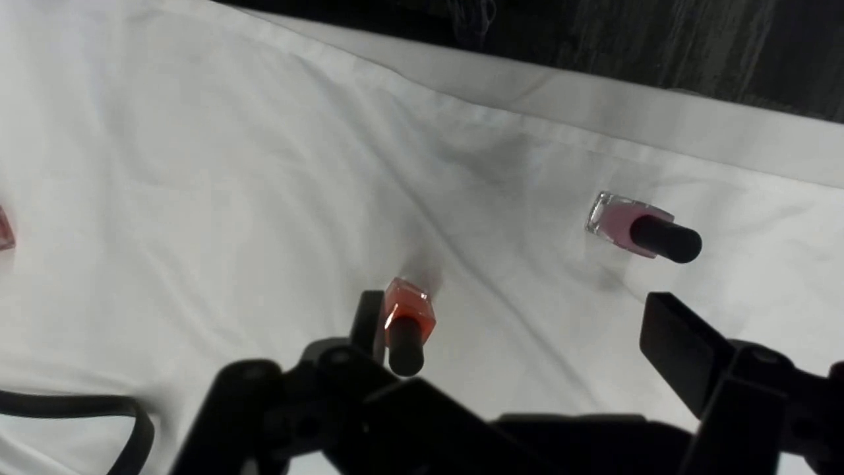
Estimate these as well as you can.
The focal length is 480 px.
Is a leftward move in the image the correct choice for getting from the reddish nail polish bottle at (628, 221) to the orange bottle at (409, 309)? yes
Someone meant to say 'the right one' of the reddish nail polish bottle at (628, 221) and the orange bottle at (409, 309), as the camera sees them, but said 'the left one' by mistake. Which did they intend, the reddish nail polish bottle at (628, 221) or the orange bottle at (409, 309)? the reddish nail polish bottle
